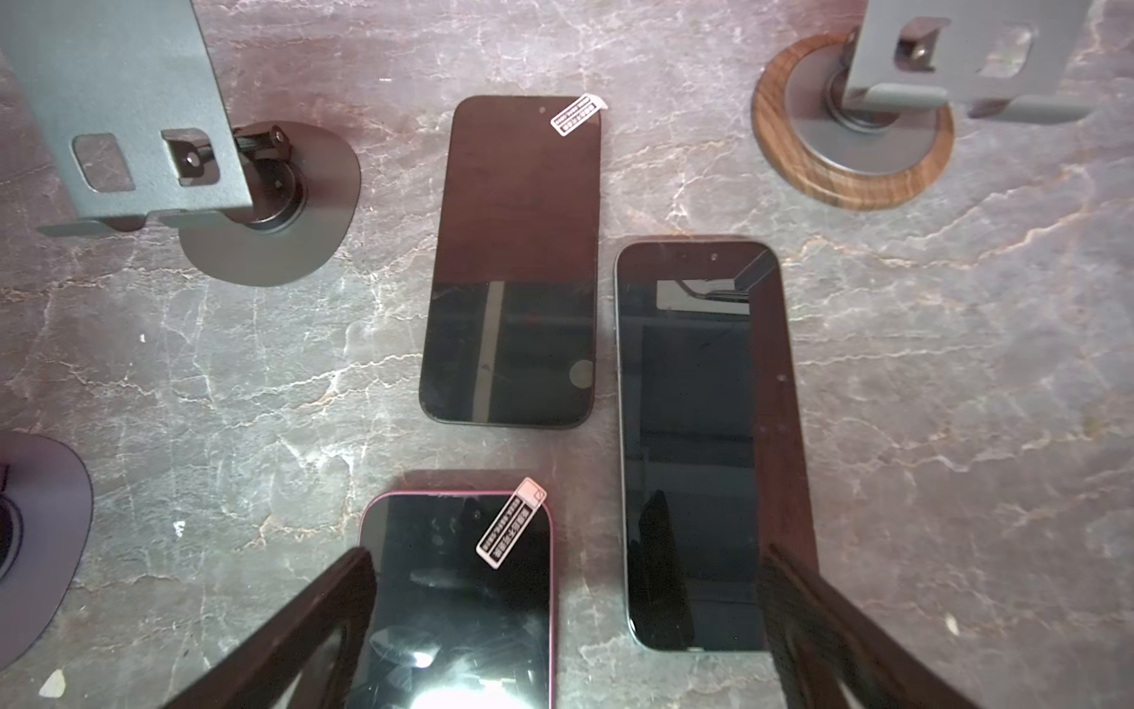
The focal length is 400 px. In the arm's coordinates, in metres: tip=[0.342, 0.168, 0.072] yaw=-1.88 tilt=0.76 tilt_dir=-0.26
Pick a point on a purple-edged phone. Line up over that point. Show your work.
Purple-edged phone: at (458, 646)
Spot straight below the gripper: (565, 533)
Offset right in the picture ~ -0.037 m
Offset up in the picture ~ -0.032 m
Picture right, in the arm's axes = (cos(yaw), sin(yaw)) = (cos(-1.88), sin(-1.88)) = (-0.304, -0.953)
Picture up, in the arm's axes = (-sin(yaw), cos(yaw)) = (0.953, -0.304)
Move = offset right * picture right + offset up * picture up = -0.037 * (-0.304, -0.953) + (-0.032) * (0.953, -0.304) = (-0.019, 0.045) m
New position = tip + move = (0.342, 0.168) + (-0.019, 0.045) = (0.323, 0.213) m
Distance to move = sqrt((-0.019)**2 + 0.045**2) = 0.049 m
Lined up to begin with (within 0.02 m)? 0.049 >= 0.02, so no
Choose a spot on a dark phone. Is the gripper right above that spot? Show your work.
Dark phone: at (510, 328)
Spot straight below the gripper: (565, 533)
Offset right in the picture ~ -0.022 m
Offset up in the picture ~ 0.075 m
Picture right, in the arm's axes = (cos(yaw), sin(yaw)) = (cos(-1.88), sin(-1.88)) = (-0.304, -0.953)
Picture up, in the arm's axes = (-sin(yaw), cos(yaw)) = (0.953, -0.304)
Move = offset right * picture right + offset up * picture up = -0.022 * (-0.304, -0.953) + 0.075 * (0.953, -0.304) = (0.078, -0.002) m
New position = tip + move = (0.342, 0.168) + (0.078, -0.002) = (0.420, 0.166) m
Distance to move = sqrt(0.078**2 + (-0.002)**2) = 0.078 m
Lined up (within 0.02 m)? 0.078 >= 0.02, so no
